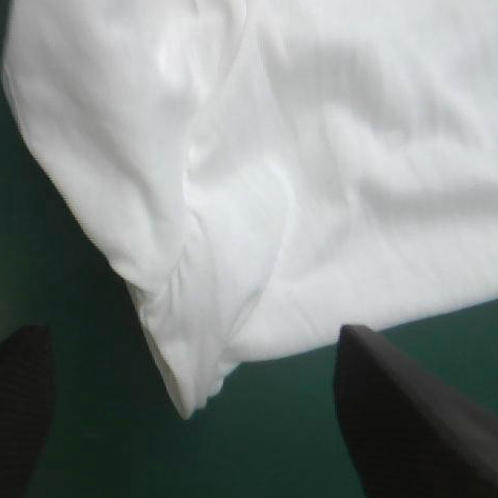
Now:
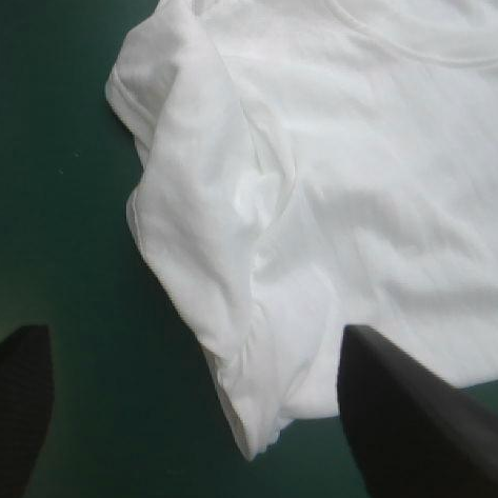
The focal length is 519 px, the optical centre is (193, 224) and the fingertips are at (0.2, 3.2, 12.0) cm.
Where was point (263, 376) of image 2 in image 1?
[200, 311]
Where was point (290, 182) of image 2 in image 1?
[238, 27]
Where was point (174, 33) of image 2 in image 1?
out of view
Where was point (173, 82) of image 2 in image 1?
out of view
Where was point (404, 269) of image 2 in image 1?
[385, 163]
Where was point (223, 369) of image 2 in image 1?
[148, 304]
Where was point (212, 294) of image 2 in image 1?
[128, 200]
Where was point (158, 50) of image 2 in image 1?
out of view
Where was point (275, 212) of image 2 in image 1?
[217, 75]
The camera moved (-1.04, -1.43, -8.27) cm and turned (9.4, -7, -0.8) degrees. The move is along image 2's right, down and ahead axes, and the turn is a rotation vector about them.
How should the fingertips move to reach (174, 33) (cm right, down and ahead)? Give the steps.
Same point in image 1: out of view, so can't triangulate
Estimated depth ≈ 29.3 cm
Right of the camera = (x - centre x) * depth / focal length = (174 - 193) * 29.3 / 519 = -1.1 cm
Down from the camera = (y - centre y) * depth / focal length = (33 - 224) * 29.3 / 519 = -10.8 cm
From the fingertips = (right, down, depth) - fingertips = (-1.1, -10.8, 29.3) - (0.2, 3.2, 12.0) = (-1.3, -14.0, 17.3) cm
Between the fingers? no
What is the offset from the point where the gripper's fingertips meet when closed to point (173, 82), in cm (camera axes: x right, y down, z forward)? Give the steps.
Same point in image 1: out of view, so can't triangulate
Estimated depth ≈ 28.0 cm
Right of the camera = (x - centre x) * depth / focal length = (173 - 193) * 28.0 / 519 = -1.1 cm
Down from the camera = (y - centre y) * depth / focal length = (82 - 224) * 28.0 / 519 = -7.7 cm
From the fingertips = (right, down, depth) - fingertips = (-1.1, -7.7, 28.0) - (0.2, 3.2, 12.0) = (-1.3, -10.9, 16.0) cm
Between the fingers? no
